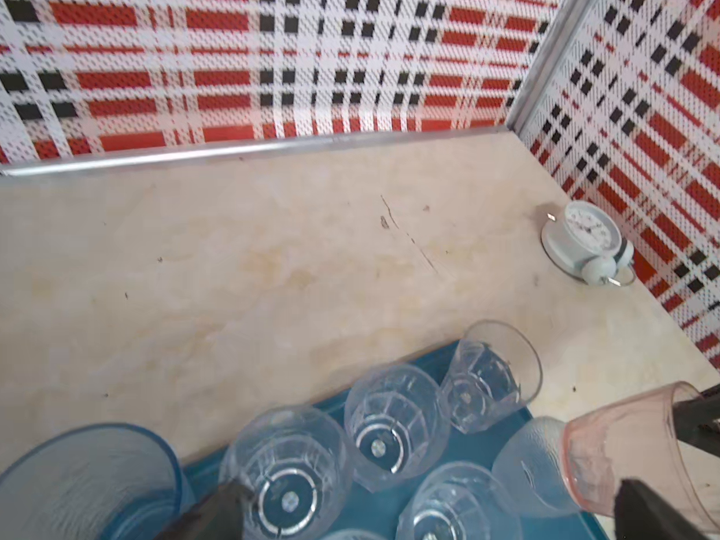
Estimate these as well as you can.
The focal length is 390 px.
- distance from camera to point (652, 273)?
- The depth is 631 millimetres.
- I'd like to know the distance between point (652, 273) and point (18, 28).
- ~902 millimetres
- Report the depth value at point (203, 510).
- Roughly 87 millimetres.
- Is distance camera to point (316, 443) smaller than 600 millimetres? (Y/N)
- Y
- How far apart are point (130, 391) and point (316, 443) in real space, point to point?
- Best guess: 176 millimetres.
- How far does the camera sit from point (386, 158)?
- 634 millimetres from the camera.
